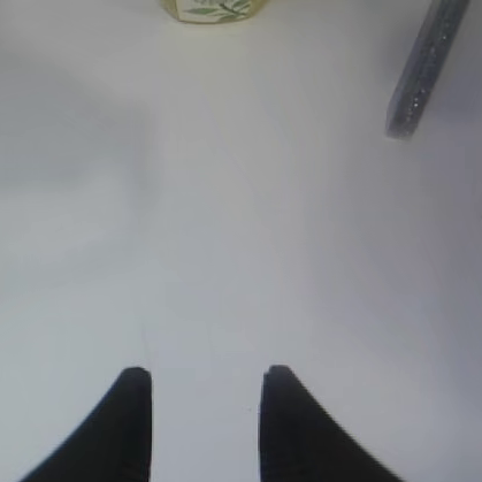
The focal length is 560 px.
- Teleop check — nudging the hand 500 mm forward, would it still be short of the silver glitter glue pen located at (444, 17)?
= No
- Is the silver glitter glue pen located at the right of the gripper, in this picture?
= Yes
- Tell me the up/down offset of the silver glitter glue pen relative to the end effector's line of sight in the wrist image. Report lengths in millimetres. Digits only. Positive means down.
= -86
